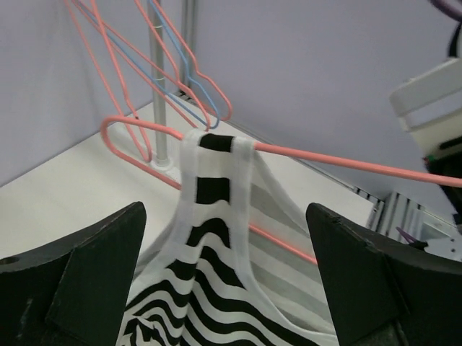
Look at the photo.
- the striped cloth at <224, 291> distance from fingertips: 135 mm
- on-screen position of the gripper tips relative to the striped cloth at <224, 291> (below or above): above
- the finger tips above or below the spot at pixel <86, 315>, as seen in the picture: above
